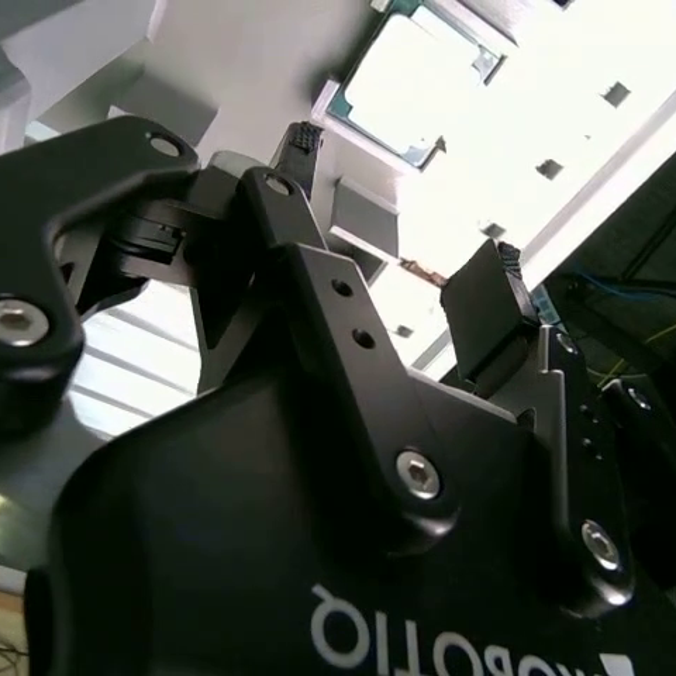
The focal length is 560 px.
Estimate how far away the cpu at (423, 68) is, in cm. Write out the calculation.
Actual size ~ 5.0 cm
Edge pixels: (376, 140), (451, 27)
Size in the image = sqrt((451 - 376)**2 + (140 - 27)**2) = 136 px
Depth = focal length * actual size / size in the image = 560 * 5.0 / 136 = 20.6 cm
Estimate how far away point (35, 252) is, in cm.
7.0
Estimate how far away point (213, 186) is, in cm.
11.4
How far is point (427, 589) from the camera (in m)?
0.067
